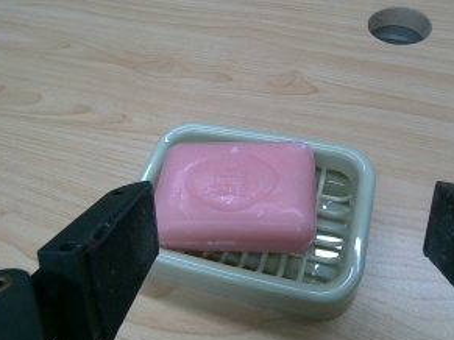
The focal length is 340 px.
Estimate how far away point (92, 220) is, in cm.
7.4
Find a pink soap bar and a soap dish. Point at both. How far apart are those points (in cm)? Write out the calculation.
Pink soap bar: pixel (234, 191), depth ≈ 15.8 cm
Soap dish: pixel (298, 284), depth ≈ 14.7 cm
Difference across the image ≈ 4.9 cm
Depth difference = 15.8 - 14.7 = 1.1 cm
Straight-line distance = sqrt(difference across the image^2 + depth difference^2) = sqrt(4.9^2 + 1.1^2) = 5.0 cm
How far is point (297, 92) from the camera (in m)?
0.249
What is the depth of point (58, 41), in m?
0.312
